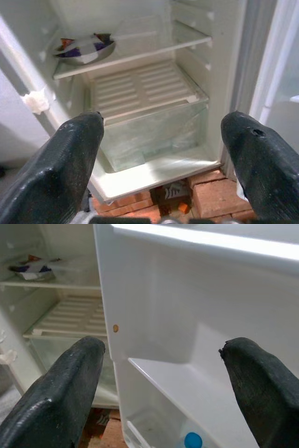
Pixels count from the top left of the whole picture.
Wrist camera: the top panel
Relative to the camera, the dark round dish at (83, 48) sits at a depth of 44.4 centimeters.
Relative to the camera, point (8, 51) sits at a depth of 30.0 centimeters.
Relative to the camera, point (195, 198) sits at a depth of 69.3 centimeters.
Relative to the camera, point (57, 42) sits at a depth of 51.3 centimeters.
